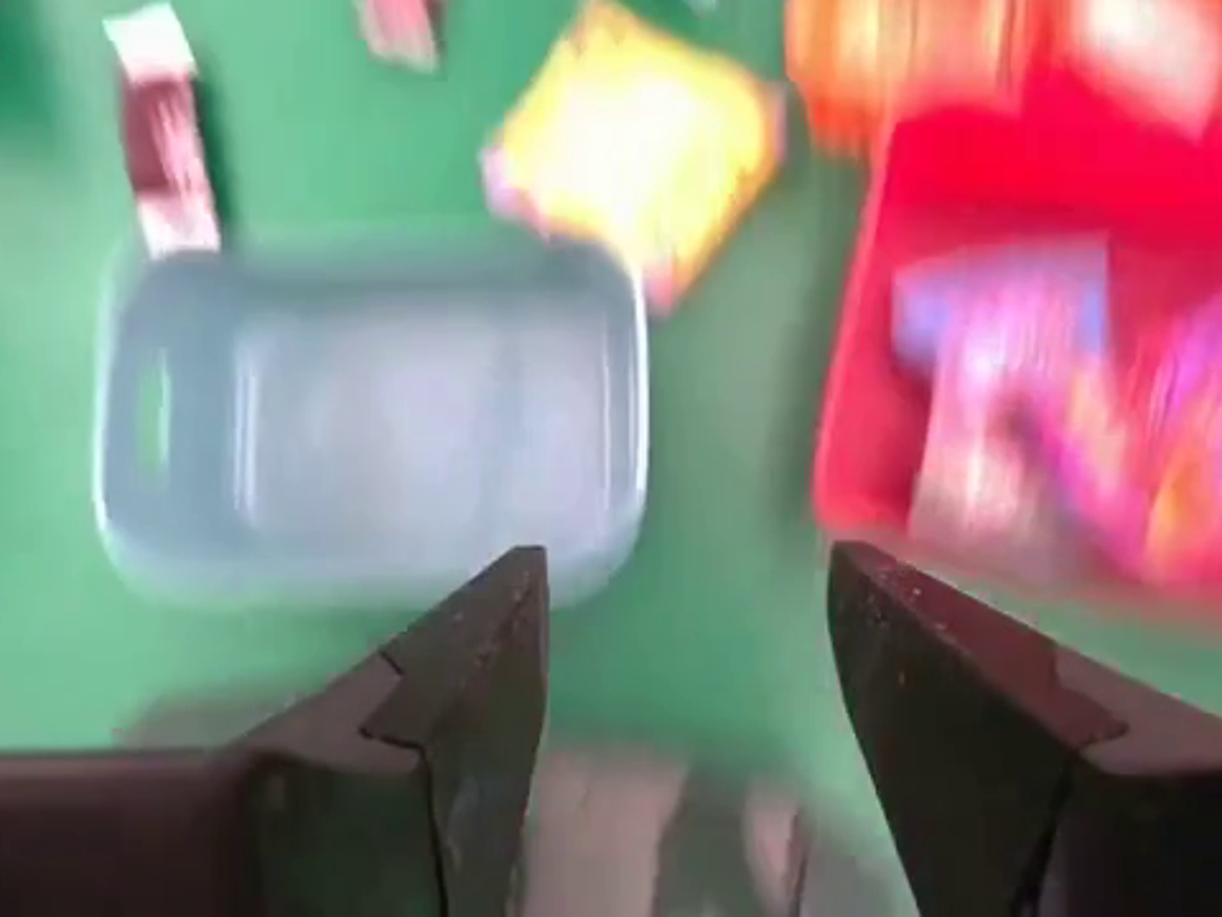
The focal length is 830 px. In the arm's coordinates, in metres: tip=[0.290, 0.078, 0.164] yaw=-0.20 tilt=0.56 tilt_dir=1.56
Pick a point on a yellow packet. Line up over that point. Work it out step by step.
Yellow packet: at (630, 161)
Going straight down, the gripper lands at: (699, 606)
Offset right in the picture ≈ -0.021 m
Offset up in the picture ≈ 0.147 m
Picture right, in the arm's axes = (cos(yaw), sin(yaw)) = (cos(-0.20), sin(-0.20)) = (0.980, -0.199)
Picture up, in the arm's axes = (-sin(yaw), cos(yaw)) = (0.199, 0.980)
Move = offset right × picture right + offset up × picture up = -0.021 × (0.980, -0.199) + 0.147 × (0.199, 0.980) = (0.009, 0.148) m
Goal = tip + move = (0.290, 0.078) + (0.009, 0.148) = (0.299, 0.226) m
Distance to move = √(0.009² + 0.148²) = 0.148 m
Lined up already (within 0.02 m)? 0.148 ≥ 0.02, so no
